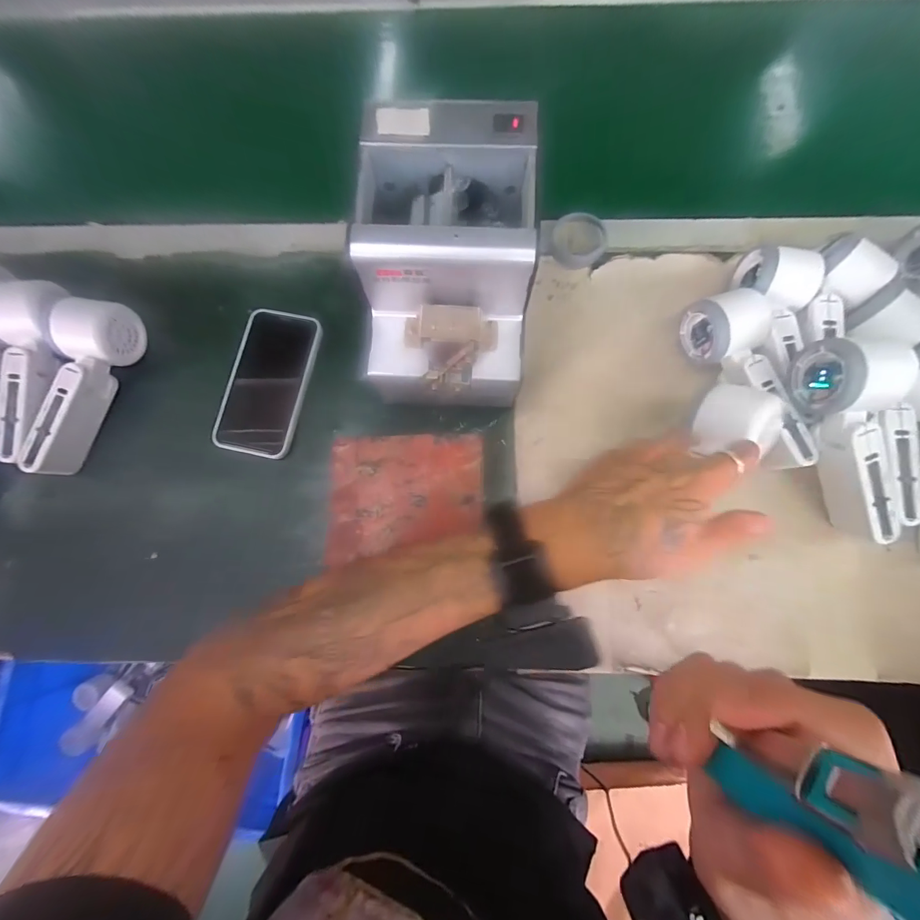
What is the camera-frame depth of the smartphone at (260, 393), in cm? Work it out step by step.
Opposite edges: (286, 312), (245, 453)
Physical span across the view ≈ 14.4 cm
Span in the image = sqrt((286 - 245)^2 + (453 - 312)^2) = 147 px
Focal length ≈ 390 px
Depth = focal length * physical span / span in the image = 390 * 14.4 / 147 = 38.2 cm
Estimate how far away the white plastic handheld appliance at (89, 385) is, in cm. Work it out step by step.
Opposite edges: (105, 300), (64, 475)
Physical span across the view ≈ 16.2 cm
Span in the image = sqrt((105 - 64)^2 + (475 - 300)^2) = 180 px
Depth = focal length * physical span / span in the image = 390 * 16.2 / 180 = 35.1 cm
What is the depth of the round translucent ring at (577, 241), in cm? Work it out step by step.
Opposite edges: (548, 241), (606, 241)
Physical span across the view ≈ 6.0 cm
Span in the image = 606 - 548 = 58 px
Depth = focal length * physical span / span in the image = 390 * 6.0 / 58 = 40.3 cm
